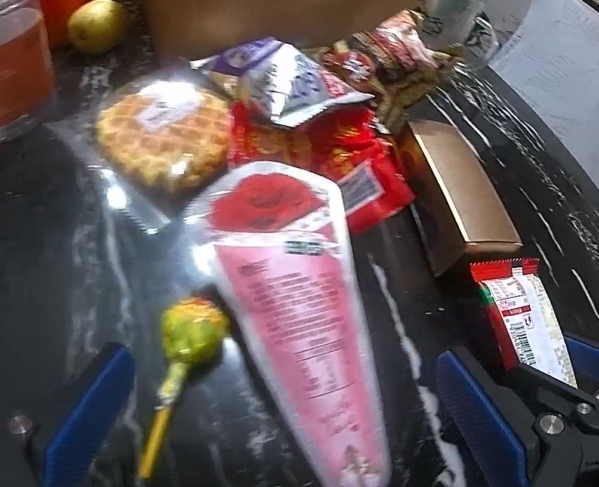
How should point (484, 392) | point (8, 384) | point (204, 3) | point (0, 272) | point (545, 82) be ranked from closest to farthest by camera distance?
point (484, 392) → point (8, 384) → point (0, 272) → point (204, 3) → point (545, 82)

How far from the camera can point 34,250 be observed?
15.8 centimetres

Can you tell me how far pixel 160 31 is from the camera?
9.16 inches

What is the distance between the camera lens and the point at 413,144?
0.217 metres

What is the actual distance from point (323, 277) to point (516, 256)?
16.3 cm

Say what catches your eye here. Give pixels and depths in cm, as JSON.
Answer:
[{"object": "yellow fruit", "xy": [97, 24], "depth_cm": 24.0}, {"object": "lollipop", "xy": [191, 332], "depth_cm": 13.3}, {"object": "black marble table", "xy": [45, 224], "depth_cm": 16.8}, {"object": "pink cone-shaped packet", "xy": [302, 326], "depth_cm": 14.4}, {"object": "red-and-white sachet", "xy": [522, 314], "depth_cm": 16.4}]

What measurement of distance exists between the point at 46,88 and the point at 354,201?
0.233 meters

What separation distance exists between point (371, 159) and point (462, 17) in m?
0.261

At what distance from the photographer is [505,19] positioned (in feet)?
5.614

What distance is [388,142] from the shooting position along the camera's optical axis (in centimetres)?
21.4

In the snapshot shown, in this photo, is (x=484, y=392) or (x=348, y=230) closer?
(x=484, y=392)

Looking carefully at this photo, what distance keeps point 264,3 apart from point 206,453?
0.929 feet

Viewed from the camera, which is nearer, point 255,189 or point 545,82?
point 255,189

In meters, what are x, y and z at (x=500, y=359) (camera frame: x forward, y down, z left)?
(0.180, 0.066, -0.115)

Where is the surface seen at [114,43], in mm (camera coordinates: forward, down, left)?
(267, -183, 167)

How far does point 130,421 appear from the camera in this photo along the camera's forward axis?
12.7 centimetres

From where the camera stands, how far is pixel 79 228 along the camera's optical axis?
0.565ft

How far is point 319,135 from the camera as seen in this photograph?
0.656 feet
